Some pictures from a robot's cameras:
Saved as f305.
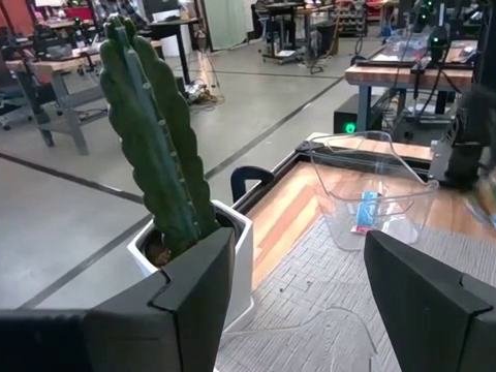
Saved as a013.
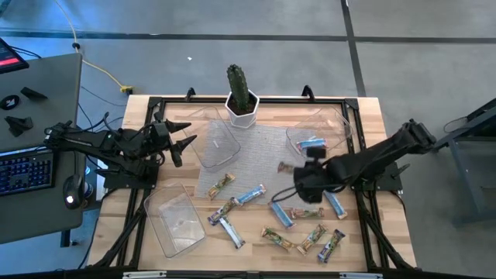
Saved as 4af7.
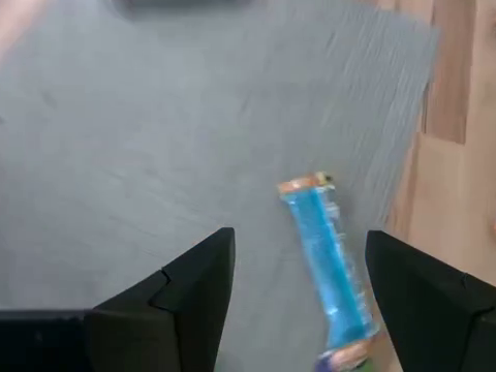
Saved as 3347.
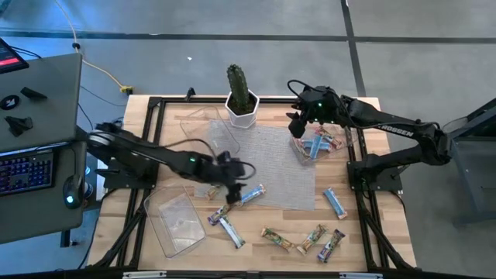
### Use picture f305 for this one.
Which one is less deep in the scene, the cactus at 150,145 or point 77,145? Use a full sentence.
Of point 77,145 and the cactus at 150,145, the one nearer the lens is the cactus at 150,145.

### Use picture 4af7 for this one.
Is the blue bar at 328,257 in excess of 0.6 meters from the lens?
No.

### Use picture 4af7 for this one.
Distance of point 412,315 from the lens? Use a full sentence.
The camera's distance to point 412,315 comes out to 0.08 meters.

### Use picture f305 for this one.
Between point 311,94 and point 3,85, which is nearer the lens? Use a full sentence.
Comparing point 3,85 with point 311,94, the nearer to the camera is point 3,85.

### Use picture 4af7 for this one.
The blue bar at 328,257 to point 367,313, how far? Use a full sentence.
As the crow flies, the blue bar at 328,257 to point 367,313 is 0.05 meters.

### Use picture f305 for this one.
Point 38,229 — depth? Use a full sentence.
The camera sees point 38,229 at a depth of 2.24 meters.

